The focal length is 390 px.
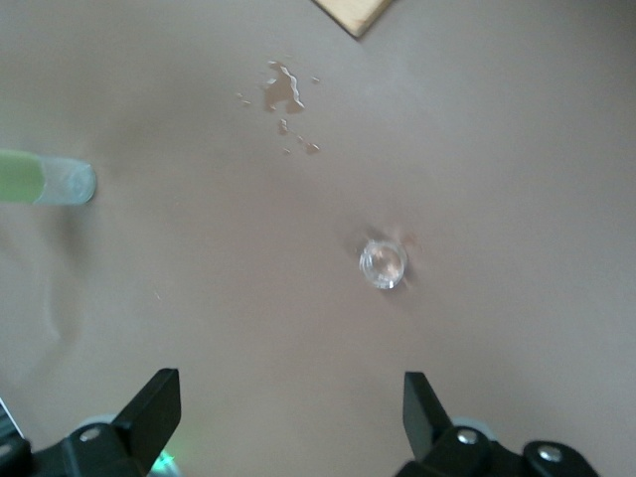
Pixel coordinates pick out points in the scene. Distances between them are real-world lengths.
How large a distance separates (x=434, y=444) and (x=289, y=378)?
44.8 centimetres

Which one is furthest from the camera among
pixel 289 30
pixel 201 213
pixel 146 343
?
pixel 146 343

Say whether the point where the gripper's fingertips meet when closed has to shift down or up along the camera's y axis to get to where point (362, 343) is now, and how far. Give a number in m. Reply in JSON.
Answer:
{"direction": "down", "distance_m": 0.072}

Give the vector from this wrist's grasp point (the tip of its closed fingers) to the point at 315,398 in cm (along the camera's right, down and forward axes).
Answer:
(0.4, 15.5, 35.5)

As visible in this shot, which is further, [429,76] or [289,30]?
[289,30]

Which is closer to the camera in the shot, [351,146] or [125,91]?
[351,146]

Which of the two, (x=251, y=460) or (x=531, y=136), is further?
(x=251, y=460)

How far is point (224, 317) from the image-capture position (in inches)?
21.93

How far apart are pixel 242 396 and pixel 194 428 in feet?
0.361

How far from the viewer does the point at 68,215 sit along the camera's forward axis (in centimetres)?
64.2

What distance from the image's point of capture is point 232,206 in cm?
54.0

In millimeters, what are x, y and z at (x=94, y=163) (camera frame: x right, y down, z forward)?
(-364, -124, 616)

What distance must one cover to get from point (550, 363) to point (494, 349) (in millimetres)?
58

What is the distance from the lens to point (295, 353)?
52.4 centimetres

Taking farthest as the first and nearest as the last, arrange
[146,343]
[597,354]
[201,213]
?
[146,343]
[201,213]
[597,354]

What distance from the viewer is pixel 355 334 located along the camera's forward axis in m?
0.495

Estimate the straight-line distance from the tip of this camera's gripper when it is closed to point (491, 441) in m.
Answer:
0.083

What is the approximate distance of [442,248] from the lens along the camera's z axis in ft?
1.484

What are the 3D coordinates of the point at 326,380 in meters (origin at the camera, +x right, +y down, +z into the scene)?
(0.008, 0.187, 0.512)

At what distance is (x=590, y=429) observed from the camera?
1.363 ft

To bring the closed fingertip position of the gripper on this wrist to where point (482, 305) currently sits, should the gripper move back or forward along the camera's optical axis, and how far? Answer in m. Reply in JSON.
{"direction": "forward", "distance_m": 0.279}

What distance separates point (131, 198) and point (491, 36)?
0.538 meters

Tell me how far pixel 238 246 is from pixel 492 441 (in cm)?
46.7

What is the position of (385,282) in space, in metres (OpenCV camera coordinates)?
(0.079, 0.052, 0.475)

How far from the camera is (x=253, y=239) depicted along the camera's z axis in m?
0.532

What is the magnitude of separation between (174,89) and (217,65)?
78mm

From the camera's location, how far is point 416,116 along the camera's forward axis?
45.1cm
